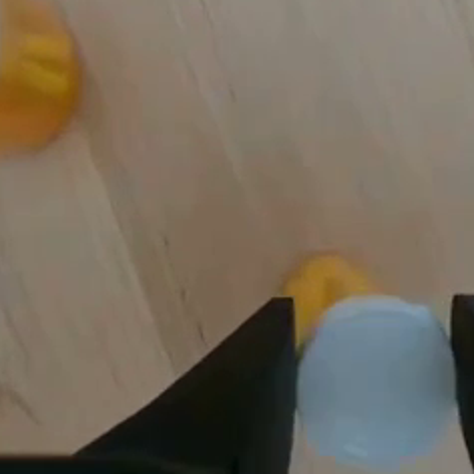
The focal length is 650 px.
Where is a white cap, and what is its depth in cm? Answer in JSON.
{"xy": [376, 368], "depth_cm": 9.8}
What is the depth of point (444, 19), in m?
0.157
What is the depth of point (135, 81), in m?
0.153
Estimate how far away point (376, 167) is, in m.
0.159
